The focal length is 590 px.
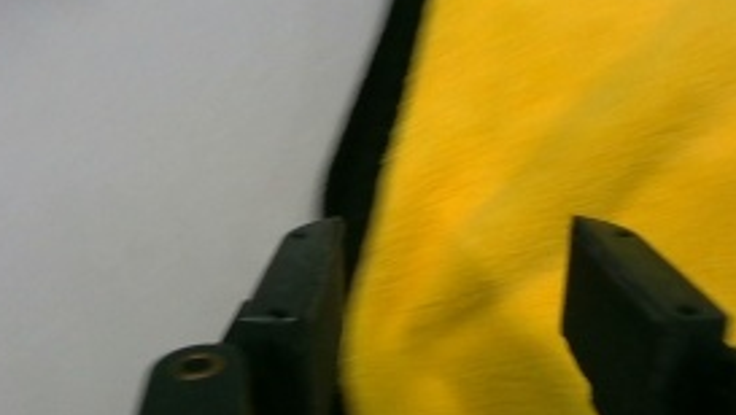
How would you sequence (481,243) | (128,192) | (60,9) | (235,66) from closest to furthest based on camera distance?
(481,243) → (128,192) → (235,66) → (60,9)

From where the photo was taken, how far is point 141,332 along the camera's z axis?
15.3cm

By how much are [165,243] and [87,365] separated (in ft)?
0.12

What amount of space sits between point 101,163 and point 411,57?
0.10 m

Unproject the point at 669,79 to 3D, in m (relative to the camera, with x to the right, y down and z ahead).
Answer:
(0.090, -0.038, 0.169)

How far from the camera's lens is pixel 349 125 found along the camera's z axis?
0.588 ft

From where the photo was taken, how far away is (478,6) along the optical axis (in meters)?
0.20

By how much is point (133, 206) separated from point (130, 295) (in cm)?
2.8

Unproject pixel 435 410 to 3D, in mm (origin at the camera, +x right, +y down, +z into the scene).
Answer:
(16, 48, 135)

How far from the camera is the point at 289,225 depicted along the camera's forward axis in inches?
6.50

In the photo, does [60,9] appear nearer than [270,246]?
No

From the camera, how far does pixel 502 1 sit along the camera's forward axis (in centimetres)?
19.9

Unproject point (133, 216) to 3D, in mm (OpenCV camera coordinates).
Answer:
(-67, 3, 172)

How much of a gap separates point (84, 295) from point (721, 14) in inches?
8.22

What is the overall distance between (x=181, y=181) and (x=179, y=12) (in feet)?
0.24

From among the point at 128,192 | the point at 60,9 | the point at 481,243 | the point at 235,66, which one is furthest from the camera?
the point at 60,9

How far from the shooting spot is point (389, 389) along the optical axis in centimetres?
13.9

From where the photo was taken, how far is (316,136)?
180 millimetres

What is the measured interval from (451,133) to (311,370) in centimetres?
11.4

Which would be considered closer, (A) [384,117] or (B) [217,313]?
(B) [217,313]

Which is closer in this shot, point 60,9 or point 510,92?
point 510,92

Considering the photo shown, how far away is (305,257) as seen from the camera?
9.0cm

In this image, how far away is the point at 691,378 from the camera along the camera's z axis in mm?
69
